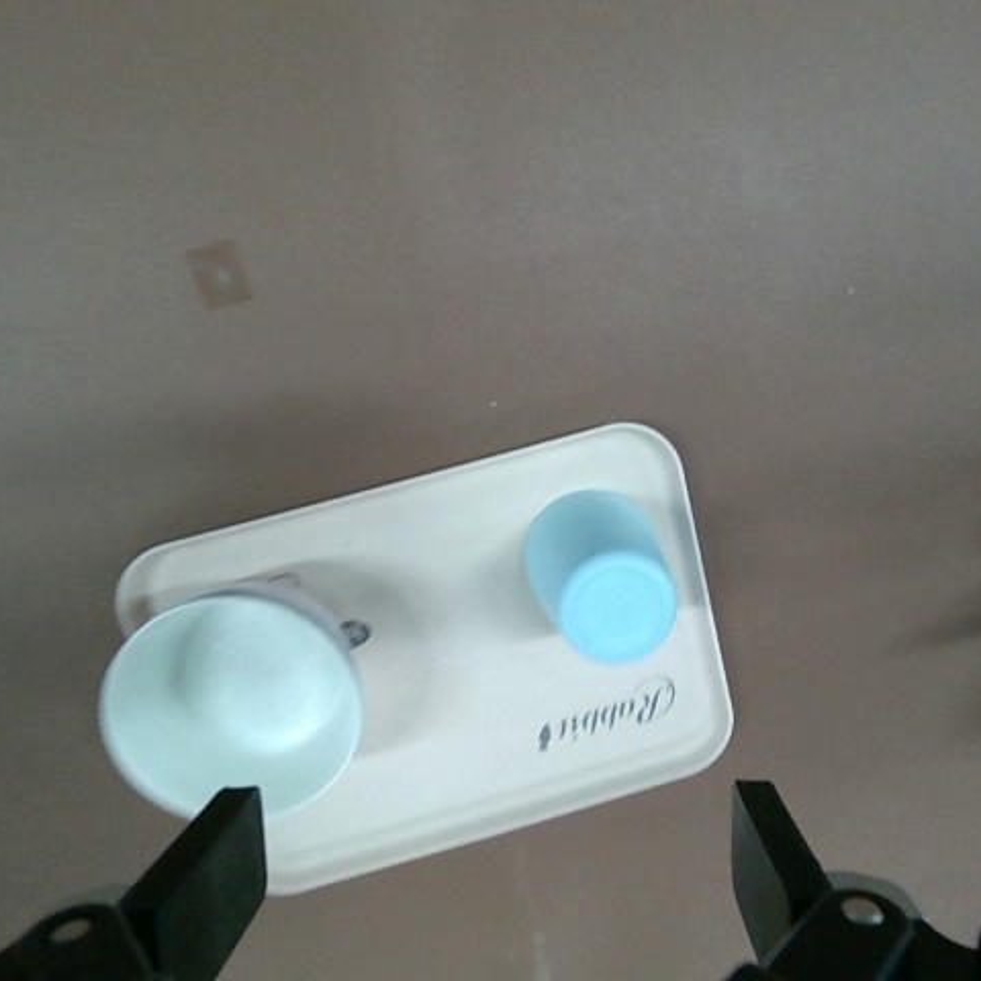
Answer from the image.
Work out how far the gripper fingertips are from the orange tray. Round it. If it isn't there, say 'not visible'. not visible
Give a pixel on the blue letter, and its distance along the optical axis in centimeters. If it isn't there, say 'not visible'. not visible
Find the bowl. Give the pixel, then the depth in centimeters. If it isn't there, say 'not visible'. (x=229, y=706), 42 cm
